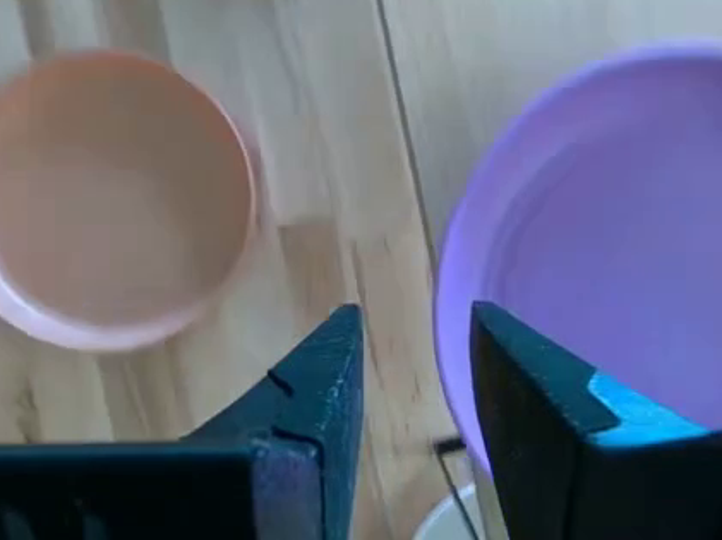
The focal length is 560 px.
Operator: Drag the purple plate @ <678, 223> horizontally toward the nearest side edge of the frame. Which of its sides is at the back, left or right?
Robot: Left.
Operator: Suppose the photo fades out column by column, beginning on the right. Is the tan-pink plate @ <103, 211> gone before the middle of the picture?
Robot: No.
